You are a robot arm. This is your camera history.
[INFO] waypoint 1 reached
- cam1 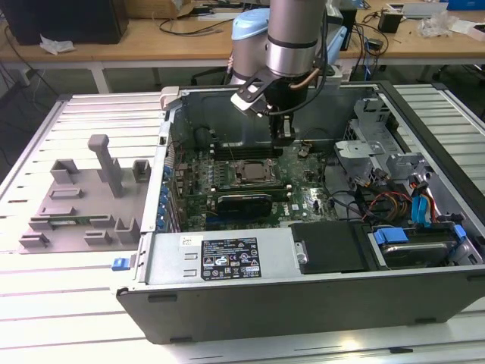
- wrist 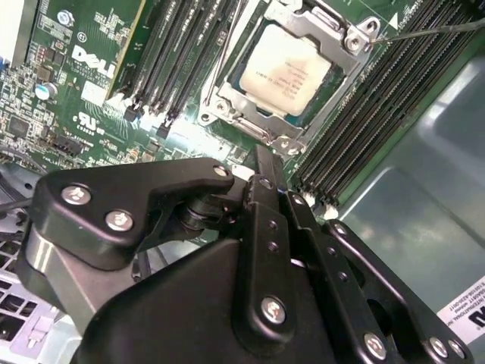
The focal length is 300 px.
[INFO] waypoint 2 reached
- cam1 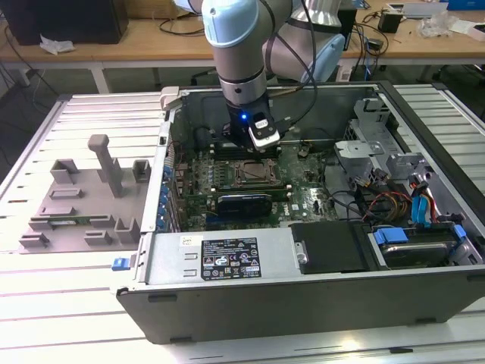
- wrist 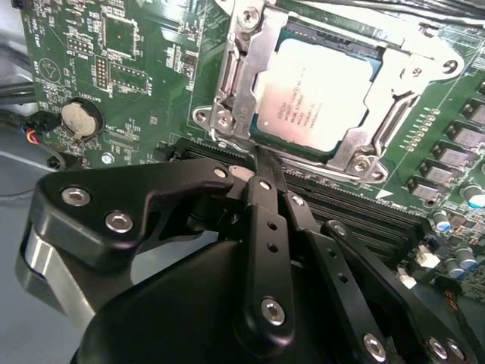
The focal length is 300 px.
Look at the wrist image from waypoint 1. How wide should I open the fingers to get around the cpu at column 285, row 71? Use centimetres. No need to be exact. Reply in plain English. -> Close to 4 centimetres.
